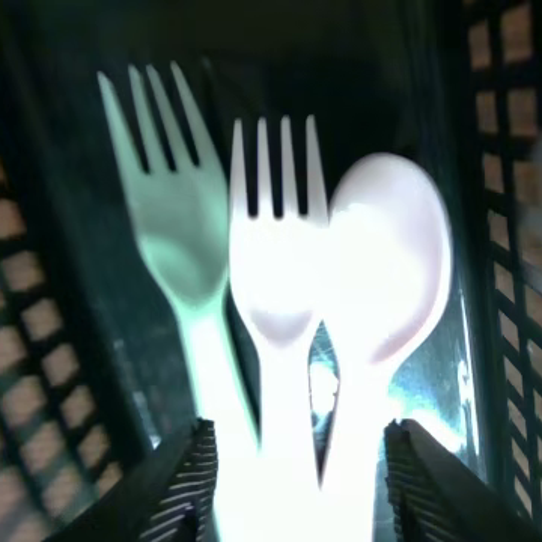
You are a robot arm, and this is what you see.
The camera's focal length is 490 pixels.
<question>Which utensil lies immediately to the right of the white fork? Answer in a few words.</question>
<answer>A white spoon</answer>
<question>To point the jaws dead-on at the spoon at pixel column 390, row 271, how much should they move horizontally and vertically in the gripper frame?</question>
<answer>0.023 m right, 0.023 m up.</answer>
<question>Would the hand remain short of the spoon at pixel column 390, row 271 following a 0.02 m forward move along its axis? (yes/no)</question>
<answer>Yes.</answer>
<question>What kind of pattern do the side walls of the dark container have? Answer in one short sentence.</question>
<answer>The side walls have a lattice pattern of small openings.</answer>
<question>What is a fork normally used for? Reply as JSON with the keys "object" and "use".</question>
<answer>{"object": "fork", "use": "picking up and eating food"}</answer>
